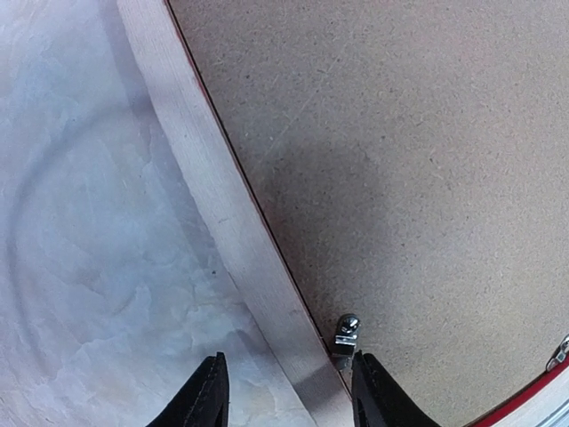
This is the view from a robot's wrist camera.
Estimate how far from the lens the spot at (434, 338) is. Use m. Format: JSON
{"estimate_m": 0.107}

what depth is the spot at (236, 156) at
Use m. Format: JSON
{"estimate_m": 0.097}

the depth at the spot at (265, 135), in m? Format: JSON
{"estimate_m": 0.096}

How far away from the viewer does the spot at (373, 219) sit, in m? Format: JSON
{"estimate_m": 0.100}

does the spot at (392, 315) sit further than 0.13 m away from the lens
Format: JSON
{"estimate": false}

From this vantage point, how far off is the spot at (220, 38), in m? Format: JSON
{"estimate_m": 0.091}

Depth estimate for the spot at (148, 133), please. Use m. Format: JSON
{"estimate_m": 0.104}

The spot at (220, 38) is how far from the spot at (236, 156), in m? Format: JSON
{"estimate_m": 0.040}

